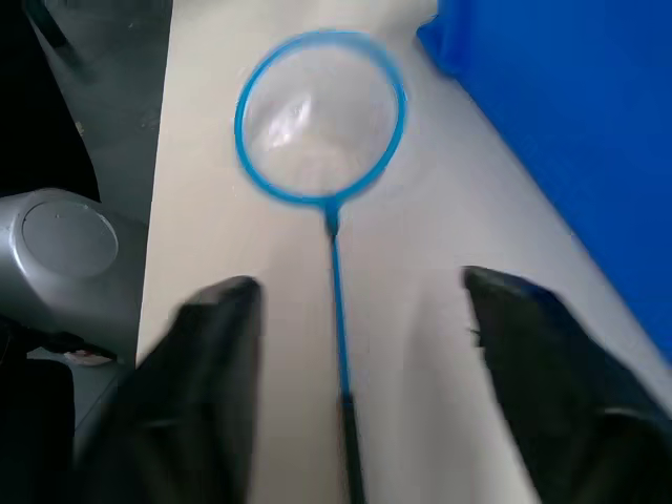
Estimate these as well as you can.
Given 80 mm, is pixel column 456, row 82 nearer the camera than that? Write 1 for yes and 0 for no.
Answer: 0
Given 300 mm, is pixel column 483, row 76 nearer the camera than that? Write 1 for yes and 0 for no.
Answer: 1
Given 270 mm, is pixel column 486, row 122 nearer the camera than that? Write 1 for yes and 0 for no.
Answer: 1
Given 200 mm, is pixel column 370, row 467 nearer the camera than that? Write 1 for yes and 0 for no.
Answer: 1
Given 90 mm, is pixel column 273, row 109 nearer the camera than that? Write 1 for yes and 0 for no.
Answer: 0
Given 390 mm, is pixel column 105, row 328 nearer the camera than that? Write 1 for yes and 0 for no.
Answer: 1
